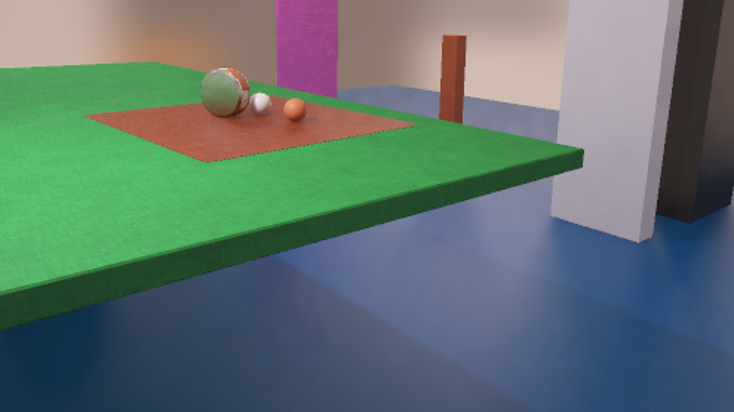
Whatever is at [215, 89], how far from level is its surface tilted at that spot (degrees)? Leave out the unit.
90
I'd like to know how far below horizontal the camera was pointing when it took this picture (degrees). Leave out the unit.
19
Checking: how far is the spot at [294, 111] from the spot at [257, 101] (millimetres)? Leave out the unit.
96
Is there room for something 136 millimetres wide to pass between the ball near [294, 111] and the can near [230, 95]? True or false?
False
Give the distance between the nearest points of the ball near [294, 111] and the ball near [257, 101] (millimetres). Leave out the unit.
54
